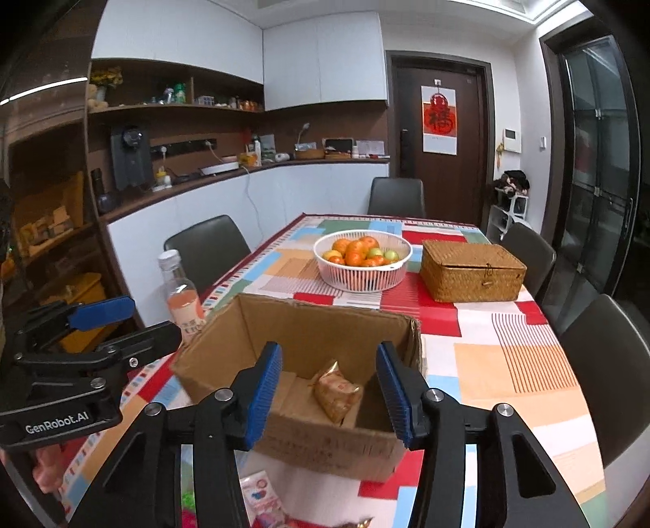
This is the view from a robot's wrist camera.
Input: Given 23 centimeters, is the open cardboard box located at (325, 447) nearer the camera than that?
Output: yes
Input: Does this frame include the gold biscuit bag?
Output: yes
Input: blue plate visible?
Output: no
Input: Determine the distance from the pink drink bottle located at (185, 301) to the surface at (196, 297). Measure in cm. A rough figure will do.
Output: 3 centimeters
